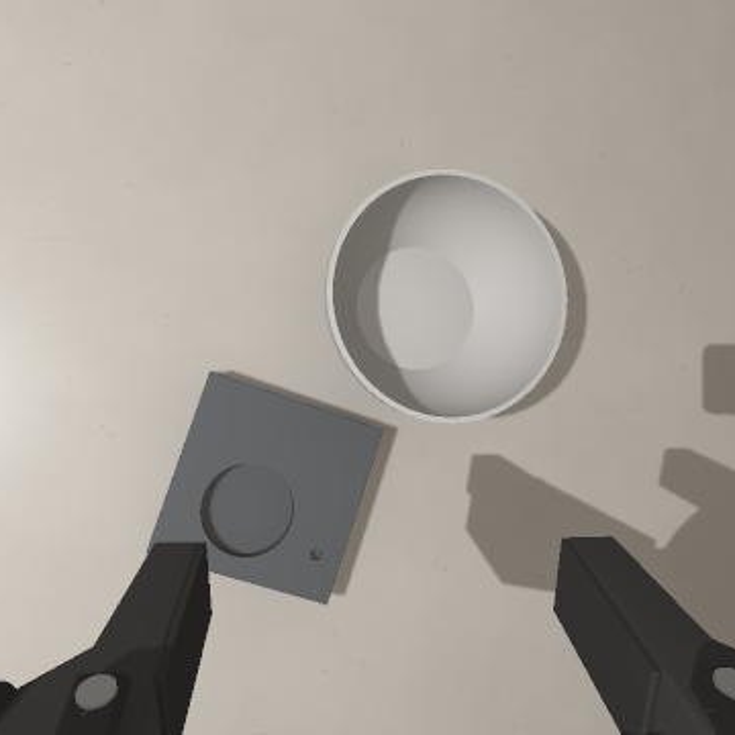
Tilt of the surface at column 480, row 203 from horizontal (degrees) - 74°
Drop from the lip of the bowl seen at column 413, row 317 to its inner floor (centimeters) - 4 cm
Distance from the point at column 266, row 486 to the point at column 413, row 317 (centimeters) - 10 cm
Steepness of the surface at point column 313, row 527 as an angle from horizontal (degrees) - 0°
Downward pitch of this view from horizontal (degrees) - 74°
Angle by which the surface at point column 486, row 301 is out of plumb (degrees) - 43°
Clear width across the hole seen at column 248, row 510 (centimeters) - 4 cm
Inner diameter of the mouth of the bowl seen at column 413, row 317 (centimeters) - 10 cm
